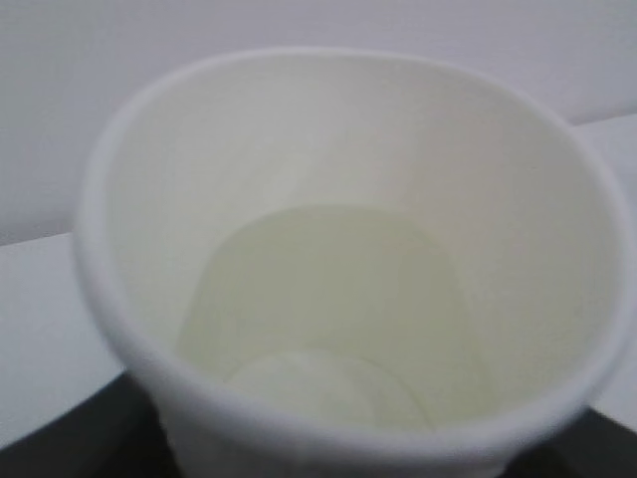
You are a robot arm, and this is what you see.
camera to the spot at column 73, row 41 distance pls 10 inches
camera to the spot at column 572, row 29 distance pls 16 inches
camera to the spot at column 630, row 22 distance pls 17 inches
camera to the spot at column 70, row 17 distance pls 10 inches
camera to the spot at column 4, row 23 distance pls 10 inches
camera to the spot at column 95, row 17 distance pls 10 inches
